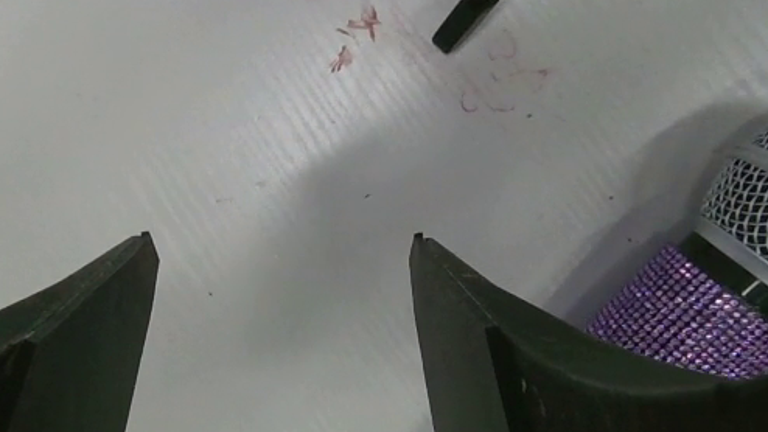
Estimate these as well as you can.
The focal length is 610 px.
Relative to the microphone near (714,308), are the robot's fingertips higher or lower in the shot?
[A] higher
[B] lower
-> A
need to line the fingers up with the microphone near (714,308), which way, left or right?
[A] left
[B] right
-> B
